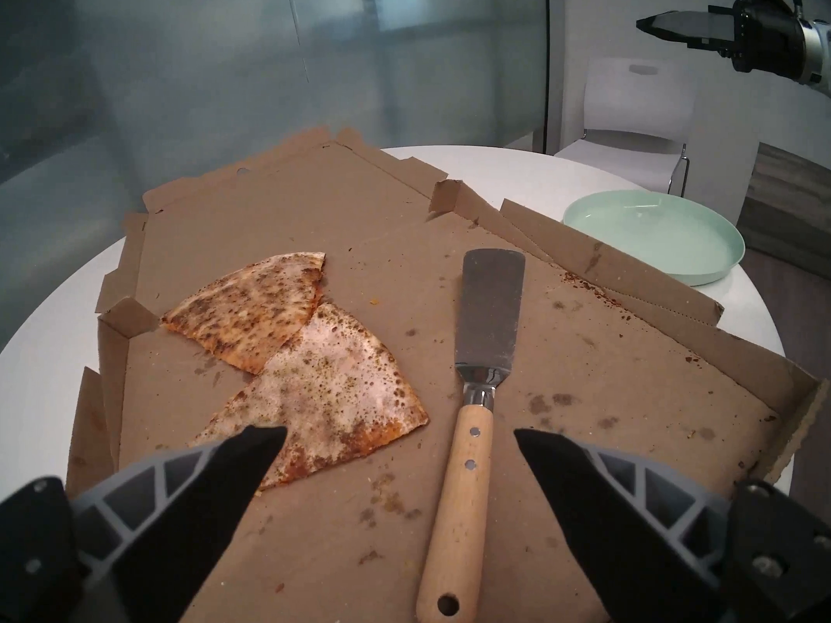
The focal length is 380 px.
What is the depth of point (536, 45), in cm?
148.7
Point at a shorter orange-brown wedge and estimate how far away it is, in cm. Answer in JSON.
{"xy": [252, 318], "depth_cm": 34.9}
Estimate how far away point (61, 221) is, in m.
0.603
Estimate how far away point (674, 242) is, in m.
0.368
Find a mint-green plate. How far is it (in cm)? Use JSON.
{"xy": [713, 267], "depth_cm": 32.8}
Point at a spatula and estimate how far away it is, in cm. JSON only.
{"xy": [491, 308], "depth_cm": 31.2}
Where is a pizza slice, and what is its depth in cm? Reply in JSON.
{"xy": [336, 395], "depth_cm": 25.7}
